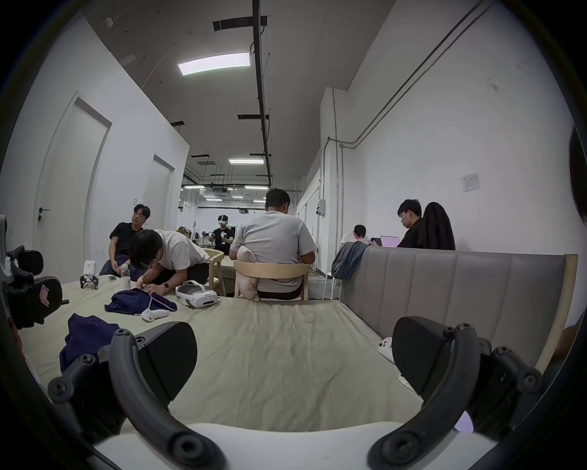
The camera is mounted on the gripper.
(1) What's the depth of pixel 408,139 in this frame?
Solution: Roughly 1.90 m.
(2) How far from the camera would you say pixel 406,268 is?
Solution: Pixel 406,268 sits about 0.51 m away.
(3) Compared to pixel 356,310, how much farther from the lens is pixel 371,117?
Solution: Roughly 2.03 m.
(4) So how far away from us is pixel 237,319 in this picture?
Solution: It's 0.73 m away.
